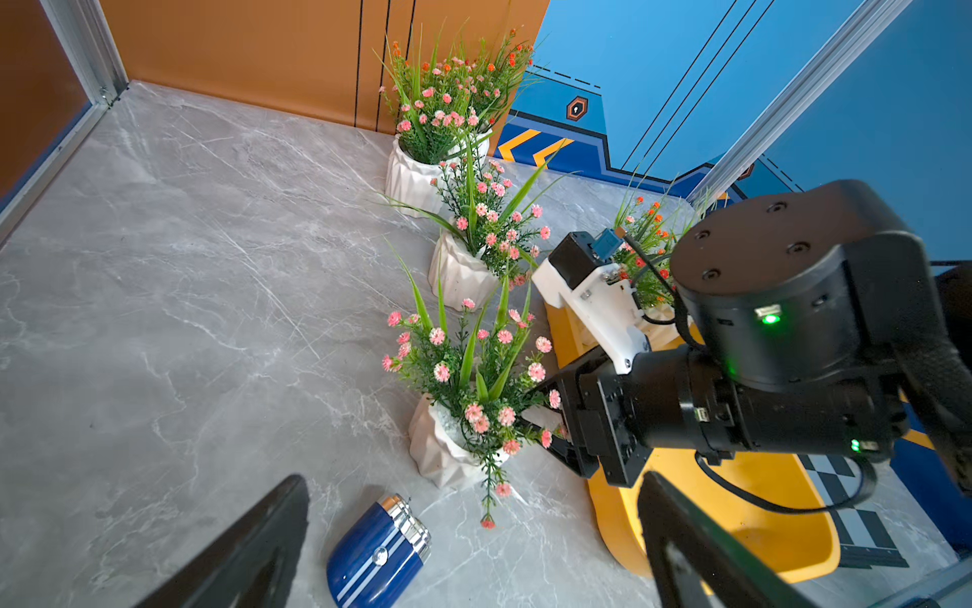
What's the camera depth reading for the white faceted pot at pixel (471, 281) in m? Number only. 0.391
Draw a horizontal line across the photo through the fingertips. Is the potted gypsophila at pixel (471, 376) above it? yes
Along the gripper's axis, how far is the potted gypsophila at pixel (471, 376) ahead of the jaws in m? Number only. 0.150
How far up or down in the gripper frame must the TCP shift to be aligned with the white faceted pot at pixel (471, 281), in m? 0.073 down
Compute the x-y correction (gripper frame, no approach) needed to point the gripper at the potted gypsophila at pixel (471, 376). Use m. 0.004 to the left and 0.084 down
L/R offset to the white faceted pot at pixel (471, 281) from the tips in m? 0.005 to the left
